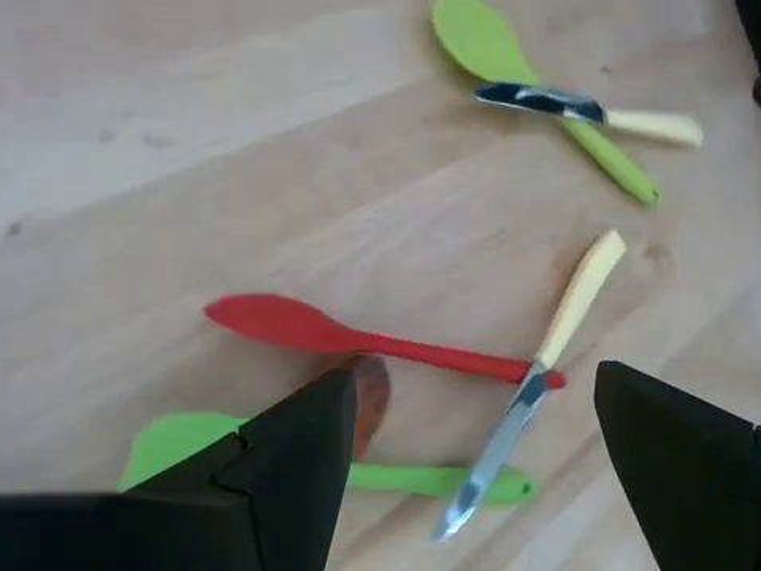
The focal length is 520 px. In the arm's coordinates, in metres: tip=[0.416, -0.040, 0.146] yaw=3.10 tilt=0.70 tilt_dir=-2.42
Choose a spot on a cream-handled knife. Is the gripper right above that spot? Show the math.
Cream-handled knife: pixel (549, 357)
Where the gripper would land: (279, 363)
Error right in the image: about 0.142 m
Error up in the image: about 0.002 m
Image right, in the arm's axes = (cos(yaw), sin(yaw)) = (cos(3.10), sin(3.10)) = (-0.999, 0.042)
Image up, in the arm's axes = (-sin(yaw), cos(yaw)) = (-0.042, -0.999)
Move = error right * image right + error up * image up = 0.142 * (-0.999, 0.042) + 0.002 * (-0.042, -0.999) = (-0.142, 0.004) m
New position = tip + move = (0.416, -0.040) + (-0.142, 0.004) = (0.274, -0.036) m
Length of the move = sqrt((-0.142)^2 + 0.004^2) = 0.142 m
Lined up (within 0.02 m)? 0.142 >= 0.02, so no
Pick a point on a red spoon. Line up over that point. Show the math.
Red spoon: pixel (341, 335)
Where the gripper would land: (279, 363)
Error right in the image: about 0.025 m
Error up in the image: about 0.013 m
Image right, in the arm's axes = (cos(yaw), sin(yaw)) = (cos(3.10), sin(3.10)) = (-0.999, 0.042)
Image up, in the arm's axes = (-sin(yaw), cos(yaw)) = (-0.042, -0.999)
Move = error right * image right + error up * image up = 0.025 * (-0.999, 0.042) + 0.013 * (-0.042, -0.999) = (-0.026, -0.012) m
New position = tip + move = (0.416, -0.040) + (-0.026, -0.012) = (0.390, -0.052) m
Length of the move = sqrt((-0.026)^2 + (-0.012)^2) = 0.029 m
Already lined up (within 0.02 m)? 0.029 >= 0.02, so no
